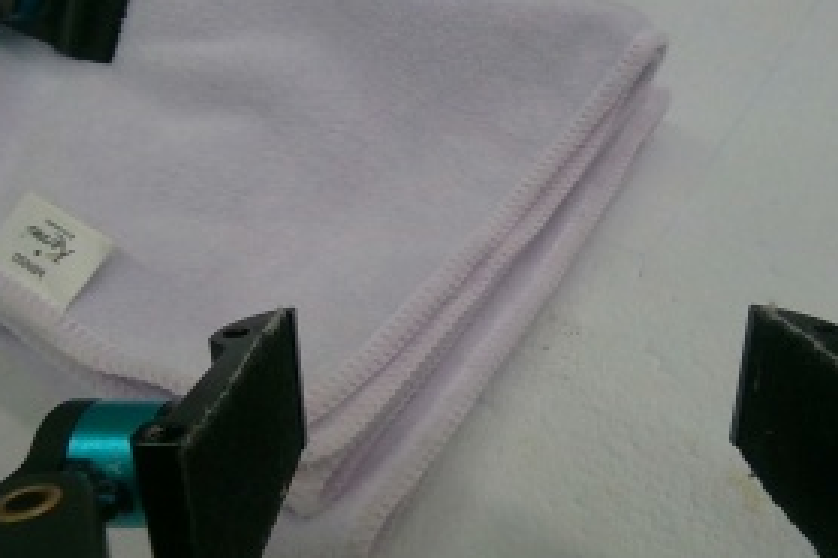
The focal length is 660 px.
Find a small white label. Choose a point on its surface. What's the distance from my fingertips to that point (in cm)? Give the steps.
Where the fingertips would meet: at (503, 363), depth ≈ 11.2 cm
Small white label: at (43, 248), depth ≈ 18.0 cm
Ahead = object depth - fingertip depth = 18.0 - 11.2 = 6.8 cm
Right of the fingertips ≈ -12.1 cm
Down from the fingertips ≈ -2.8 cm
Straight-line distance = √(ahead² + right² + down²) = √(6.8² + (-12.1)² + (-2.8)²) = 14.2 cm
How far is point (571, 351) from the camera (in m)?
0.176
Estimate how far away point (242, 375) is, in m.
0.082
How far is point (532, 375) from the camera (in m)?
0.171
